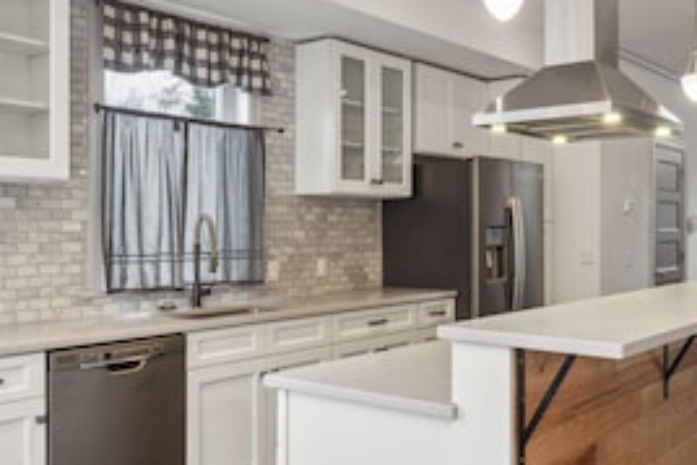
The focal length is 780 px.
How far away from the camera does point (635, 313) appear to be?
212 centimetres

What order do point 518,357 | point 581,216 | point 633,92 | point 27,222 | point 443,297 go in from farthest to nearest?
point 581,216 > point 443,297 > point 27,222 > point 633,92 > point 518,357

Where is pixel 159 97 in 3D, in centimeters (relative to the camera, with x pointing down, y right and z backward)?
(-67, -92, -399)

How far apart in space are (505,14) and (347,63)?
86.7 inches

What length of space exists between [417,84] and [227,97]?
4.39ft

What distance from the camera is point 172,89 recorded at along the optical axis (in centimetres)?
405

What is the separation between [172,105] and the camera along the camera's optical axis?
404 cm

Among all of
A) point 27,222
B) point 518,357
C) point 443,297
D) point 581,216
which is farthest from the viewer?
point 581,216

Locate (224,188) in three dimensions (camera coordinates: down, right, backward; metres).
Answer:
(-0.23, -0.64, -4.24)

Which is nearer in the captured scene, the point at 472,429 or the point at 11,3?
the point at 472,429

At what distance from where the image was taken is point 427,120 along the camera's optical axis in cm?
509

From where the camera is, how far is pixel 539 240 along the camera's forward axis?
204 inches

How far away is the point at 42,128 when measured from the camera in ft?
10.7

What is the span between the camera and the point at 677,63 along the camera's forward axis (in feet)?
20.5

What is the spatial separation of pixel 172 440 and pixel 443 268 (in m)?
2.10

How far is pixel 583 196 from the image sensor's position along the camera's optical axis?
18.2 feet

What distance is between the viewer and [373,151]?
470 centimetres

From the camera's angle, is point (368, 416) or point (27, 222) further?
point (27, 222)

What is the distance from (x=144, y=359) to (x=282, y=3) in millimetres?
1822

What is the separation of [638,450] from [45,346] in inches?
81.2

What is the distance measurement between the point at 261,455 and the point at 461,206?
1916mm

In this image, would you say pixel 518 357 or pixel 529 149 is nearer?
pixel 518 357

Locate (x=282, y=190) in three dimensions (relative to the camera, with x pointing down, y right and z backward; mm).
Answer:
(-238, -365, -4567)
